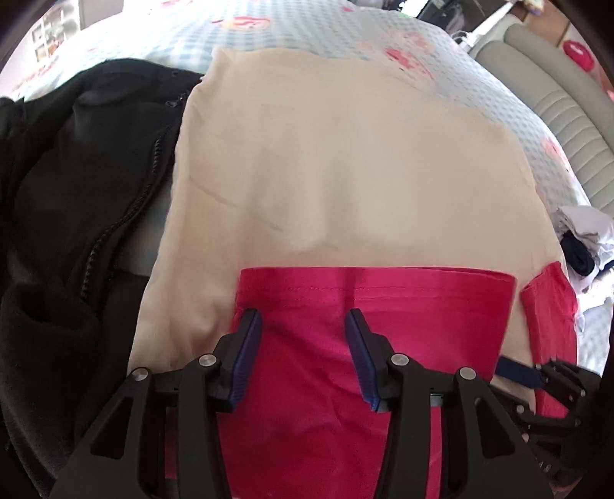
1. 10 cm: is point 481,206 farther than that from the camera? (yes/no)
yes
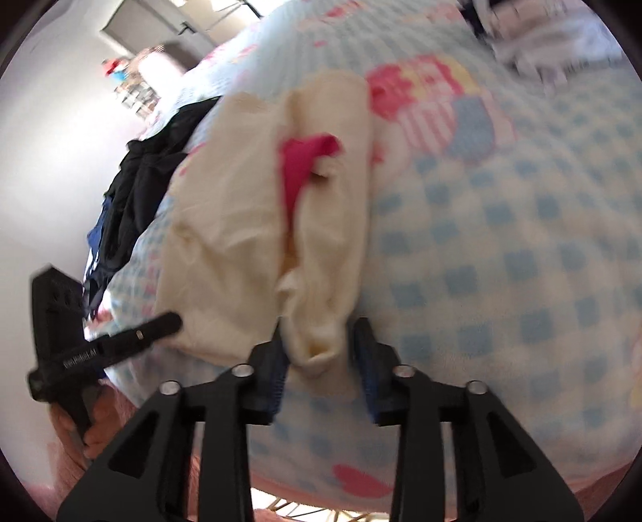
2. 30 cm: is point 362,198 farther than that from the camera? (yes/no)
no
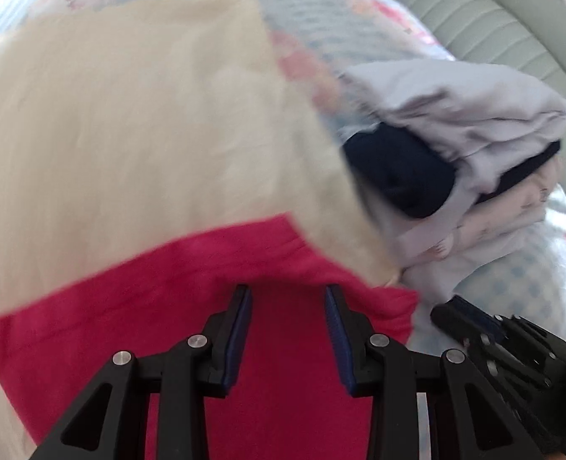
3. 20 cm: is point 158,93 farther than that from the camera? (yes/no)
no
